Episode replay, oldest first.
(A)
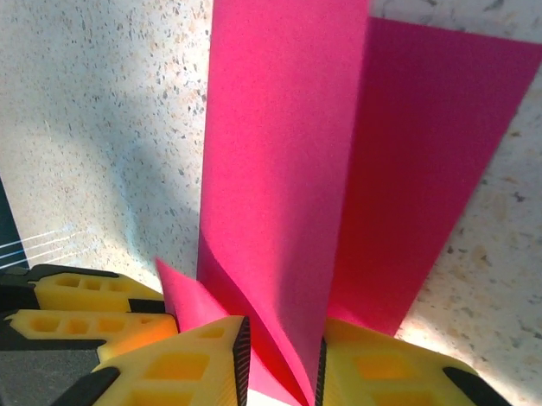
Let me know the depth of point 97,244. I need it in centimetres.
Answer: That's 28.2 centimetres.
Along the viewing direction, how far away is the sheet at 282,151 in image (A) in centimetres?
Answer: 10.6 centimetres or so.
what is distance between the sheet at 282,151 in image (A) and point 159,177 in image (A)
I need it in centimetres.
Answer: My estimate is 9.3 centimetres.
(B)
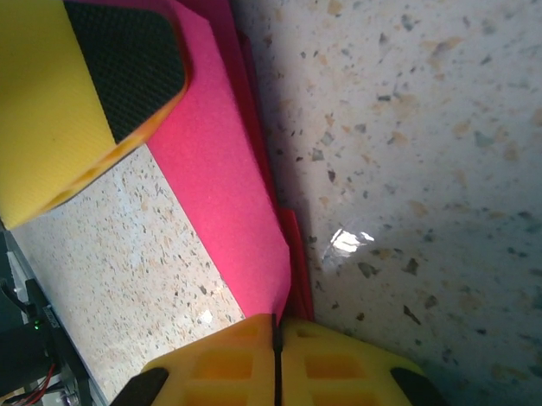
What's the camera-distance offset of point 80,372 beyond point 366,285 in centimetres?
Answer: Looks like 24.6 centimetres.
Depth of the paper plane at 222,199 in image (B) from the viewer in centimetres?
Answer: Its depth is about 9.2 centimetres.
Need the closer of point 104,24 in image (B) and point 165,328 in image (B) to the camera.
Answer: It's point 104,24 in image (B).
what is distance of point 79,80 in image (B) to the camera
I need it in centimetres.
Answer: 7.0 centimetres or so.
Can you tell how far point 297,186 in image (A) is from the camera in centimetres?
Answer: About 10.4 centimetres.
